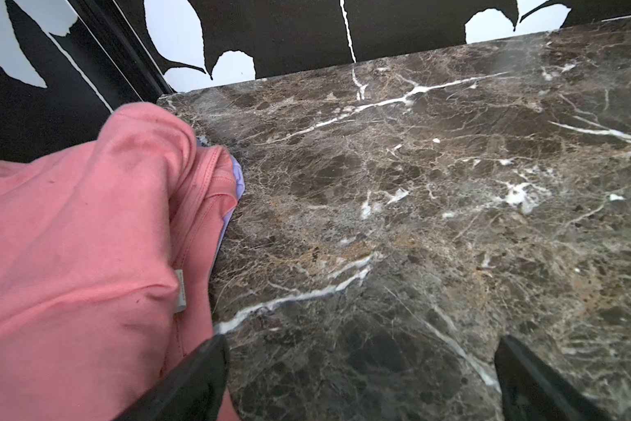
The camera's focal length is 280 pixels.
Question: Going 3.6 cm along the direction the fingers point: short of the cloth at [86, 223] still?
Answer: yep

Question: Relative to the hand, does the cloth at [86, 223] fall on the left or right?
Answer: left

